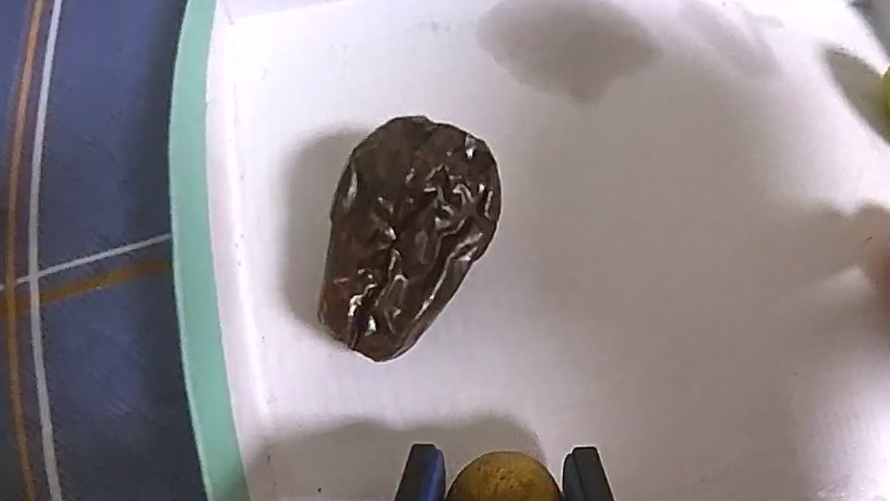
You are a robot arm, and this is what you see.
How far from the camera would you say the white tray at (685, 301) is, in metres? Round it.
roughly 0.16 m

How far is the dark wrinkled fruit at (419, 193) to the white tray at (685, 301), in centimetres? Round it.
roughly 8 cm

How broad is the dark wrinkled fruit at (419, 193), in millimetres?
roughly 34 mm

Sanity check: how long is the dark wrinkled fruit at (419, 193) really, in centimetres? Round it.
roughly 5 cm

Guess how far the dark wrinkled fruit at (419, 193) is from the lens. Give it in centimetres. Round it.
roughly 12 cm

